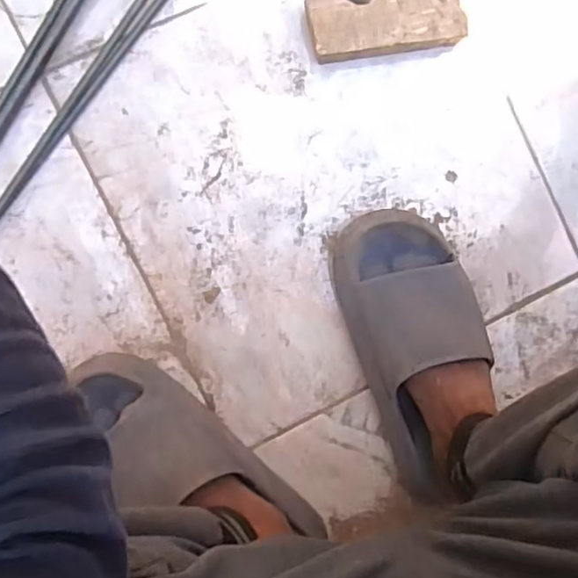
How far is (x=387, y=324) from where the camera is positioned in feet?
1.85

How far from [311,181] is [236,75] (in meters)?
0.12

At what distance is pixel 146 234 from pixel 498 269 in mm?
349

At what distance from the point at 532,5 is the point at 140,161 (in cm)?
42.0

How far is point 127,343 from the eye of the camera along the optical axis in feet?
2.03

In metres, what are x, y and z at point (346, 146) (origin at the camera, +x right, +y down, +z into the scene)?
(0.057, -0.140, 0.607)

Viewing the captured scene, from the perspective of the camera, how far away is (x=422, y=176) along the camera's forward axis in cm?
61.6

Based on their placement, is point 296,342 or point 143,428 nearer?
point 143,428

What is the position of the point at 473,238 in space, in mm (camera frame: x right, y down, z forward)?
(187, -51, 622)

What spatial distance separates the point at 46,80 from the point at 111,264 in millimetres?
178

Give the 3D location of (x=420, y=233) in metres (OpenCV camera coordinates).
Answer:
(0.123, -0.052, 0.577)

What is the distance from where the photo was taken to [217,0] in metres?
0.59

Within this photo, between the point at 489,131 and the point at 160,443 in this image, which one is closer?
the point at 160,443

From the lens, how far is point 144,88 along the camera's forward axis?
595 millimetres

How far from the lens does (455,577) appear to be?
0.41 m

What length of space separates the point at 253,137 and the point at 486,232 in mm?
251

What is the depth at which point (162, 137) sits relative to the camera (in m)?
0.60

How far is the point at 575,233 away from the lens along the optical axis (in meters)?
0.63

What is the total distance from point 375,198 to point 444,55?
160 millimetres

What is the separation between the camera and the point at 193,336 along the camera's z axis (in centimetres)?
62.3

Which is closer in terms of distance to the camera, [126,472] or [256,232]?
[126,472]
